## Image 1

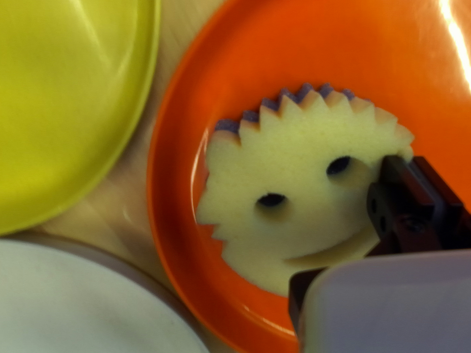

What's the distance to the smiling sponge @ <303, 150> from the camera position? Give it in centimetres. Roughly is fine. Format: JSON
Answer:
{"result_cm": 15}
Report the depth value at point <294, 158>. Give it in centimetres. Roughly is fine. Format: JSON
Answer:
{"result_cm": 15}
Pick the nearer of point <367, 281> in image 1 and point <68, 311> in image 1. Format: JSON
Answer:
{"result": "point <367, 281> in image 1"}
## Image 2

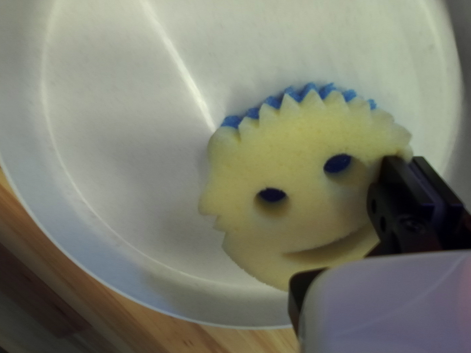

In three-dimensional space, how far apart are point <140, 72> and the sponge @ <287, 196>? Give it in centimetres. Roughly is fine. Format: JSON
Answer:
{"result_cm": 10}
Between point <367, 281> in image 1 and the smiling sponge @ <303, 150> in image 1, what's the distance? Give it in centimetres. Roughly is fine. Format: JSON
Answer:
{"result_cm": 8}
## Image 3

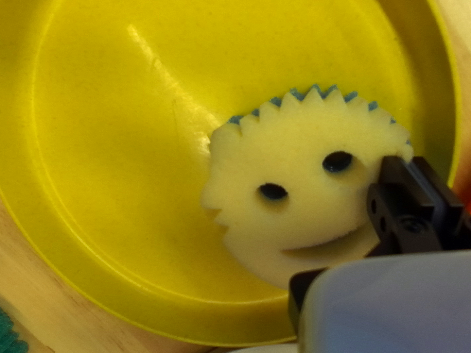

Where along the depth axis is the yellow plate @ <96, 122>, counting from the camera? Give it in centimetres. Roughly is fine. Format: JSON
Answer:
{"result_cm": 21}
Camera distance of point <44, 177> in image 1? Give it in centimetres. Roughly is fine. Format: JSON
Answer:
{"result_cm": 20}
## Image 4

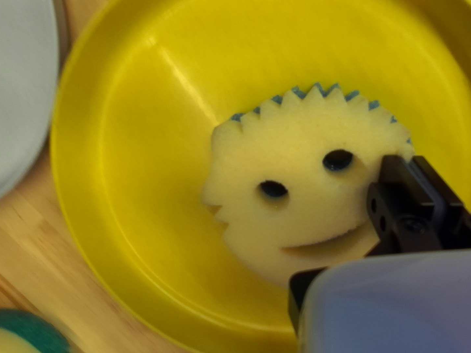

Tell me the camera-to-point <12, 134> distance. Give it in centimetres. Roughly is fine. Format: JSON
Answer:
{"result_cm": 24}
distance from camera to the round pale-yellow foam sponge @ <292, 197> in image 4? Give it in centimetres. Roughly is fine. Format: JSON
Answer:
{"result_cm": 16}
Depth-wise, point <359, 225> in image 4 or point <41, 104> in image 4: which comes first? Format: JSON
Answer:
{"result": "point <359, 225> in image 4"}
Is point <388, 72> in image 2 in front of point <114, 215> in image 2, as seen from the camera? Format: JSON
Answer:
{"result": true}
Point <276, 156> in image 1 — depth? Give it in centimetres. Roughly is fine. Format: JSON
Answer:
{"result_cm": 15}
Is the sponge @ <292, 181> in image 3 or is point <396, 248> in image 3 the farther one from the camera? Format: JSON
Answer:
{"result": "sponge @ <292, 181> in image 3"}
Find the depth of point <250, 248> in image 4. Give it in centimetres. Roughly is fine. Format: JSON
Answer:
{"result_cm": 18}
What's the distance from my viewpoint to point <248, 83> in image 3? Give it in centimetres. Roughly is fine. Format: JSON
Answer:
{"result_cm": 19}
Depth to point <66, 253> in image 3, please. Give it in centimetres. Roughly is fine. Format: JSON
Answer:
{"result_cm": 23}
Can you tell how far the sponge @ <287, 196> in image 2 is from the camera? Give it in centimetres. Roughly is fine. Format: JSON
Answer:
{"result_cm": 17}
